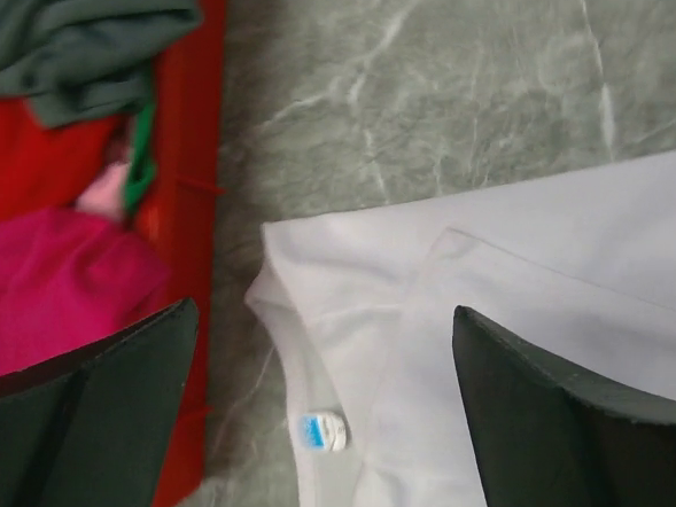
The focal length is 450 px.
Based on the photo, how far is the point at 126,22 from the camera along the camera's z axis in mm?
221

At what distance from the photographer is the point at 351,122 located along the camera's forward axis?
28.4 centimetres

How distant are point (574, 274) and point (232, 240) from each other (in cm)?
21.2

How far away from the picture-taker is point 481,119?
256 millimetres

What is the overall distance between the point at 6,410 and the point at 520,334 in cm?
23.0

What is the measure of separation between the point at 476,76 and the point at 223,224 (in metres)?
0.188

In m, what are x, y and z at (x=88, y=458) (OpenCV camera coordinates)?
(-0.049, 0.040, 0.087)

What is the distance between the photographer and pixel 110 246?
8.52 inches

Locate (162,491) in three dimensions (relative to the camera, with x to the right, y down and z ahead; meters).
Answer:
(-0.102, 0.139, 0.258)

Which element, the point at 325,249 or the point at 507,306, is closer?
the point at 507,306

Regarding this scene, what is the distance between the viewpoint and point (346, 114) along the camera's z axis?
28.6cm

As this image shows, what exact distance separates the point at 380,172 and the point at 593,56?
129mm

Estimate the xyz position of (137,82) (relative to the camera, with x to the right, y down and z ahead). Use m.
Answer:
(-0.100, -0.086, 0.225)

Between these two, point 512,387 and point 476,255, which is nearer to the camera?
point 512,387

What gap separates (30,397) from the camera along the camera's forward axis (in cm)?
7.2

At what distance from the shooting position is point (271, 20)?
311 millimetres

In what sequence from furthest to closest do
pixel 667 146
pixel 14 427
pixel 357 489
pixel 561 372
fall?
pixel 357 489 → pixel 667 146 → pixel 561 372 → pixel 14 427

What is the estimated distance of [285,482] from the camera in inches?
11.19

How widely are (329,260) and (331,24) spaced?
0.154 metres

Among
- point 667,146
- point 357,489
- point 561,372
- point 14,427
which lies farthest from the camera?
point 357,489

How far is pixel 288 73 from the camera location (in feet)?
0.993

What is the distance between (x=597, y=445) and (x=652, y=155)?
21.6 centimetres
